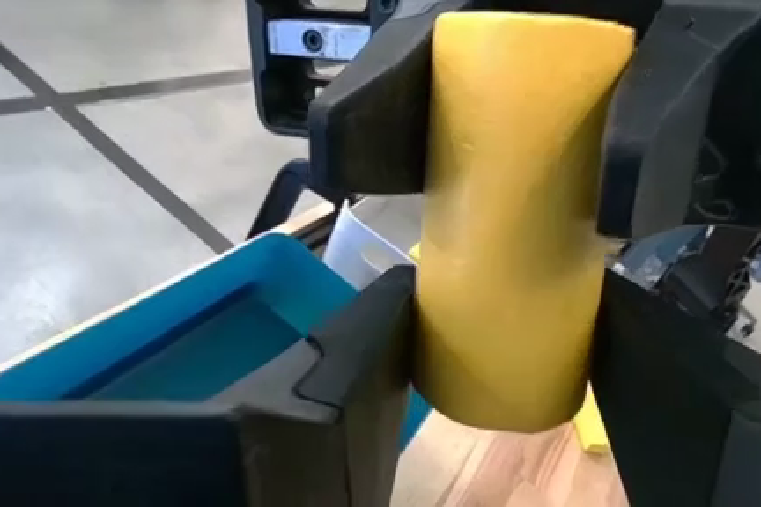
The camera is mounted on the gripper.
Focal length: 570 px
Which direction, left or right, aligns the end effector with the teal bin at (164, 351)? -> From what I can see, left.
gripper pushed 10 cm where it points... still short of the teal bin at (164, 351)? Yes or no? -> Yes
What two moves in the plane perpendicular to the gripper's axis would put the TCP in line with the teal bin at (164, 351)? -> Move the gripper 21.5 cm left and 18.5 cm down.
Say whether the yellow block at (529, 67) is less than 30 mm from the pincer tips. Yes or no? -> No
